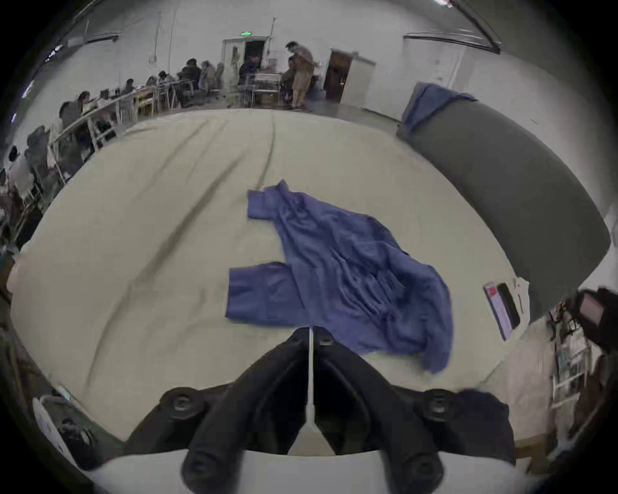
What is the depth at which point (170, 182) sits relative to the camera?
350mm

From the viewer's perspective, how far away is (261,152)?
0.497 m

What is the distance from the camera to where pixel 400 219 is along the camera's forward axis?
16.52 inches

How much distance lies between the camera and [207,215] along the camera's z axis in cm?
30.7

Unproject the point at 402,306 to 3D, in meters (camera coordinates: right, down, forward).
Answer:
(0.137, 0.086, 0.238)

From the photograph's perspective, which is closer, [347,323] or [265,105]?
[347,323]

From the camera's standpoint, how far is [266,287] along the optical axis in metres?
0.245

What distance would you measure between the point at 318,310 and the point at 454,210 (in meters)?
0.676

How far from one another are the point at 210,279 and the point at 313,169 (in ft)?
1.289

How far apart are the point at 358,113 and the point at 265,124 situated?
6090 millimetres

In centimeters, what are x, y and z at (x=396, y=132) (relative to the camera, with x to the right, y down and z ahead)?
(68.7, -90.4, 115.2)

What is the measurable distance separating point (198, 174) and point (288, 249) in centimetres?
31.8

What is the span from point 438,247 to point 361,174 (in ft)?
1.024

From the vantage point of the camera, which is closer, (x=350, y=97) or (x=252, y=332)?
(x=252, y=332)

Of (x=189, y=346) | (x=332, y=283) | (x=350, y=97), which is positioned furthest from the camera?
(x=350, y=97)

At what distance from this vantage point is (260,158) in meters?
0.471

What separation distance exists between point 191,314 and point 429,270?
0.341 meters

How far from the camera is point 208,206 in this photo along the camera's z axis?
1.059 ft

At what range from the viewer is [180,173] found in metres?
0.375

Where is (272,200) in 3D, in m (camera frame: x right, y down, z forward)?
(-0.074, -0.094, 0.356)

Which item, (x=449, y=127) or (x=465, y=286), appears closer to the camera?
(x=465, y=286)

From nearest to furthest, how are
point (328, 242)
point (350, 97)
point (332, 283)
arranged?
point (332, 283) → point (328, 242) → point (350, 97)

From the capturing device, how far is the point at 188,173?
0.379 meters
